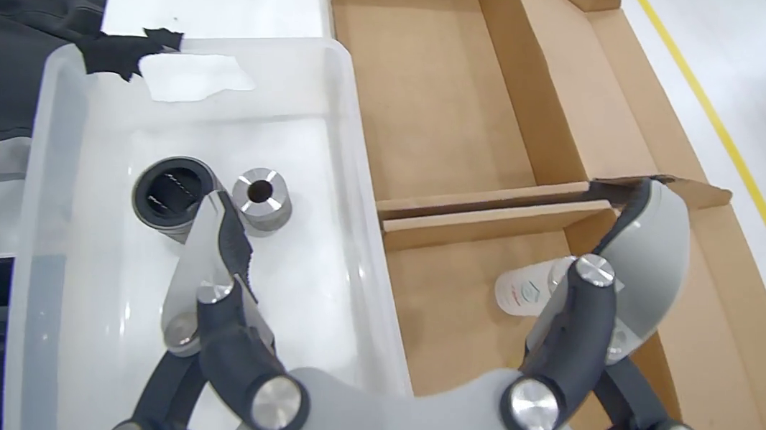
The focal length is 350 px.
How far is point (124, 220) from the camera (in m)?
0.27
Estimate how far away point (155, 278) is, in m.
0.26
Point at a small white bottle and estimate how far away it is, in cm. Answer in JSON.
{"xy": [523, 292], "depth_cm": 27.0}
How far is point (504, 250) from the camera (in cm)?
33.8
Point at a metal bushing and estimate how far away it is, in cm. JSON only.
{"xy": [169, 192], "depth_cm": 24.7}
